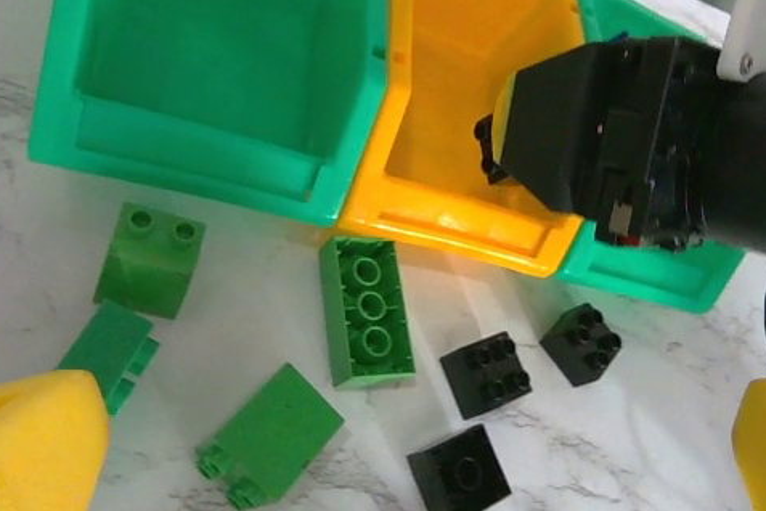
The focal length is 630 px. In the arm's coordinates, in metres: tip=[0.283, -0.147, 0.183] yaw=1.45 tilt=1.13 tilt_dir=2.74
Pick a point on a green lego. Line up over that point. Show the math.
Green lego: at (260, 452)
Where the gripper would land: (176, 505)
Gap right in the picture: about 0.019 m
Gap up in the picture: about 0.015 m
Picture right, in the arm's axes = (cos(yaw), sin(yaw)) = (cos(1.45), sin(1.45)) = (0.121, 0.993)
Picture up, in the arm's axes = (-sin(yaw), cos(yaw)) = (-0.993, 0.121)
Move = gap right * picture right + gap up * picture up = 0.019 * (0.121, 0.993) + 0.015 * (-0.993, 0.121) = (-0.013, 0.021) m
Goal = tip + move = (0.283, -0.147) + (-0.013, 0.021) = (0.270, -0.126) m
Length of the move = sqrt((-0.013)^2 + 0.021^2) = 0.025 m
Lined up before the move (within 0.02 m)? 0.025 >= 0.02, so no
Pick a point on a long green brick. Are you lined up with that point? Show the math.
Long green brick: at (363, 302)
Where the gripper would land: (176, 505)
Gap right in the picture: about 0.062 m
Gap up in the picture: about 0.087 m
Picture right, in the arm's axes = (cos(yaw), sin(yaw)) = (cos(1.45), sin(1.45)) = (0.121, 0.993)
Picture up, in the arm's axes = (-sin(yaw), cos(yaw)) = (-0.993, 0.121)
Move = gap right * picture right + gap up * picture up = 0.062 * (0.121, 0.993) + 0.087 * (-0.993, 0.121) = (-0.079, 0.072) m
Goal = tip + move = (0.283, -0.147) + (-0.079, 0.072) = (0.204, -0.075) m
Length of the move = sqrt((-0.079)^2 + 0.072^2) = 0.107 m
Lined up (within 0.02 m)? 0.107 >= 0.02, so no
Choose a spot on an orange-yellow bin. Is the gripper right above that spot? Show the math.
Orange-yellow bin: at (482, 7)
Where the gripper would land: (176, 505)
Gap right in the picture: about 0.114 m
Gap up in the picture: about 0.280 m
Picture right, in the arm's axes = (cos(yaw), sin(yaw)) = (cos(1.45), sin(1.45)) = (0.121, 0.993)
Picture up, in the arm's axes = (-sin(yaw), cos(yaw)) = (-0.993, 0.121)
Move = gap right * picture right + gap up * picture up = 0.114 * (0.121, 0.993) + 0.280 * (-0.993, 0.121) = (-0.264, 0.147) m
Goal = tip + move = (0.283, -0.147) + (-0.264, 0.147) = (0.019, 0.000) m
Length of the move = sqrt((-0.264)^2 + 0.147^2) = 0.302 m
Lined up (within 0.02 m)? 0.302 >= 0.02, so no
